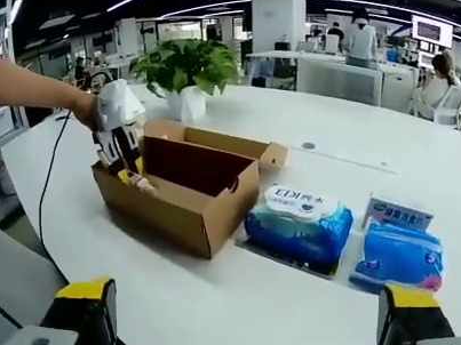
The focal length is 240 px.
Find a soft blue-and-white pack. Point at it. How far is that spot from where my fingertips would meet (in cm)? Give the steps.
Where the fingertips would meet: pixel (268, 271), depth: about 12.8 cm
Soft blue-and-white pack: pixel (301, 226), depth: about 31.1 cm
Forward = object depth - fingertip depth = 31.1 - 12.8 = 18.3 cm
Right of the fingertips: about 5.9 cm
Down from the fingertips: about 1.6 cm
Total distance = sqrt(forward^2 + right^2 + down^2) = sqrt(18.3^2 + 5.9^2 + 1.6^2) = 19.3 cm
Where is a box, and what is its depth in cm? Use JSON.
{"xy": [203, 173], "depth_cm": 46.3}
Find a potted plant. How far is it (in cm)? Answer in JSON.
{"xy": [184, 70], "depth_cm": 70.9}
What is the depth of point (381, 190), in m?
0.460
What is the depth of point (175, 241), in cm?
35.6
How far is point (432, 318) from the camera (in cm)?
6.0
